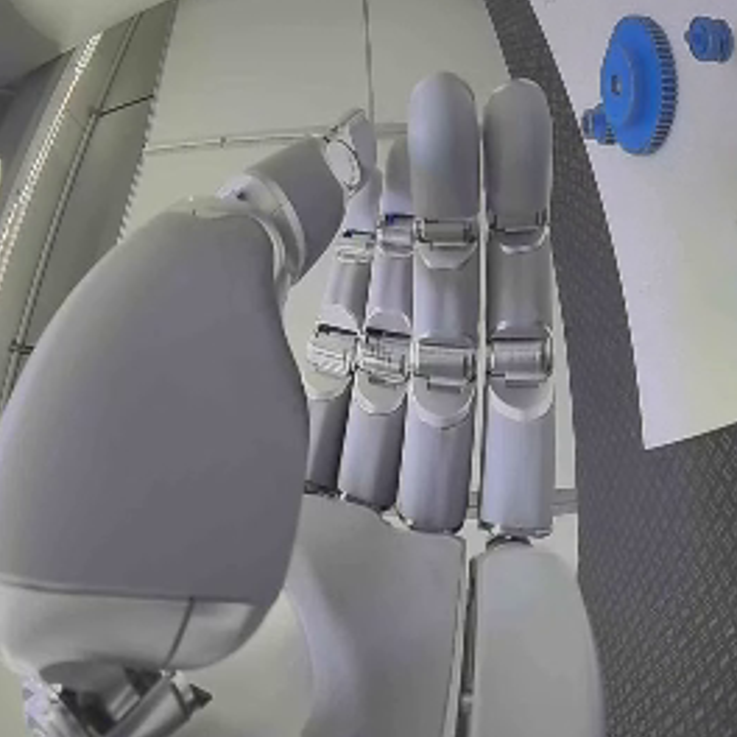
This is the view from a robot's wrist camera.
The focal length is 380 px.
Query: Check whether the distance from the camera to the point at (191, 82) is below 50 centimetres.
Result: No
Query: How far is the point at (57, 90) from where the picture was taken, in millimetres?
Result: 1108 millimetres
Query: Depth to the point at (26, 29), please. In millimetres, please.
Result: 852 millimetres
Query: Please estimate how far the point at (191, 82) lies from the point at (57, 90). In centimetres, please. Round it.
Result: 73 centimetres
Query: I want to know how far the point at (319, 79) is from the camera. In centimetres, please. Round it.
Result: 111 centimetres
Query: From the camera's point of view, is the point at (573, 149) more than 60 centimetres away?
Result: No
